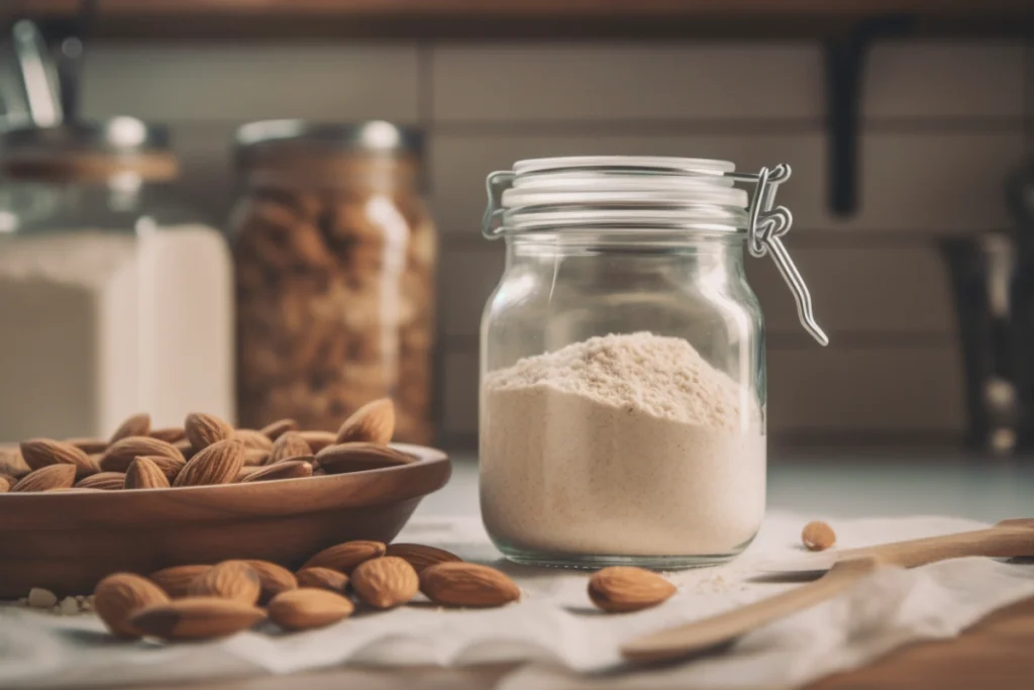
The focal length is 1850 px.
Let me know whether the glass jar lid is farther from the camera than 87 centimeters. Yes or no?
no
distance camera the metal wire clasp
approx. 46.7 centimeters
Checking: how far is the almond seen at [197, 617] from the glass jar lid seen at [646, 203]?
approx. 15.2 centimeters
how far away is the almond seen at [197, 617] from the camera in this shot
approx. 36.2 centimeters
